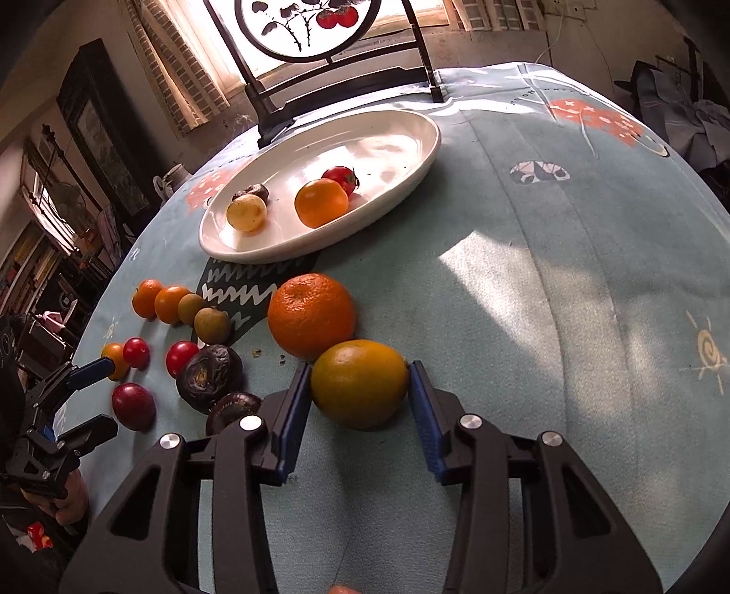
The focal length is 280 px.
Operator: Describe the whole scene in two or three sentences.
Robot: A gripper is at work over a table covered with a patterned blue-green cloth, with a yellowish-orange fruit between its jaws. Other small round fruits in orange, red, brown and dark purple sit on the cloth, and a few more are on a white oval plate. Behind the table are a dark chair and a bright window with patterned curtains.
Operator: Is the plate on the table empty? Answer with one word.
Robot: No
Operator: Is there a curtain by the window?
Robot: Yes, there are patterned curtains by the window.
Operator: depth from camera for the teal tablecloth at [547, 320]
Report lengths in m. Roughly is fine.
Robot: Approximately 0.11 meters.
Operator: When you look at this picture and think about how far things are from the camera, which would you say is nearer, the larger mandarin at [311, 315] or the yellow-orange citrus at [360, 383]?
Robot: The yellow-orange citrus.
